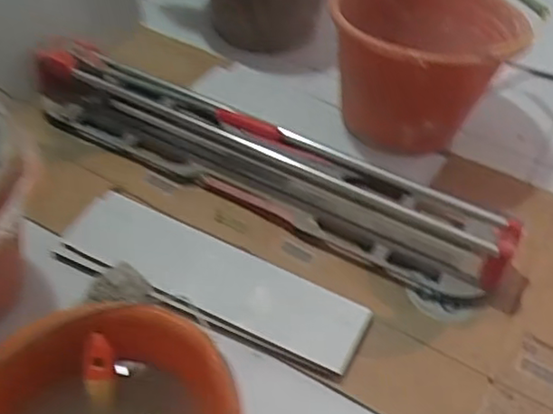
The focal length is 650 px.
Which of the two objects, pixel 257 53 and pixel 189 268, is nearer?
pixel 189 268

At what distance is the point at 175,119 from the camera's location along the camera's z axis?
994mm

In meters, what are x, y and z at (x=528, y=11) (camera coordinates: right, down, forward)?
(0.383, -0.298, 1.004)

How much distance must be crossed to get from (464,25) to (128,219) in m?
0.61

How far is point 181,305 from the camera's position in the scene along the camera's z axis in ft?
2.66

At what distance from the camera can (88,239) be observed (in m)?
0.85

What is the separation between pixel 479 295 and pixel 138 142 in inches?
21.46

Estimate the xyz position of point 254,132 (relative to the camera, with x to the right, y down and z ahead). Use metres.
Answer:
(-0.031, -0.106, 0.925)

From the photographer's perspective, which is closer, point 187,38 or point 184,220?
point 184,220

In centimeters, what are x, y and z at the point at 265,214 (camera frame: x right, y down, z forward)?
(-1.5, 1.1, 92.0)

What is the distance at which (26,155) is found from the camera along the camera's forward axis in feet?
2.37

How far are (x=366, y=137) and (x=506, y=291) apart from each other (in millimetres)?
330

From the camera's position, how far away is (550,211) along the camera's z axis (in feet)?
3.21

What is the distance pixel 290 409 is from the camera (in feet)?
2.45

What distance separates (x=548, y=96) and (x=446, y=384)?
0.63m

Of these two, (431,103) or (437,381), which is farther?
(431,103)

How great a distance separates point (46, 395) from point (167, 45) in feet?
2.56

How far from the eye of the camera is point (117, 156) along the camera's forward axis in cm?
98.9

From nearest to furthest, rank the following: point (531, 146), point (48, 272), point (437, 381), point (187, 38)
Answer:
point (437, 381), point (48, 272), point (531, 146), point (187, 38)

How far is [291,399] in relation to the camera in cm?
75.6

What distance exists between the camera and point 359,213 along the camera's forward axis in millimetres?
918

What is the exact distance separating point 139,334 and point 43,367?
94 mm

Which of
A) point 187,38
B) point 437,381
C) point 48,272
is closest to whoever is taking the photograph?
point 437,381
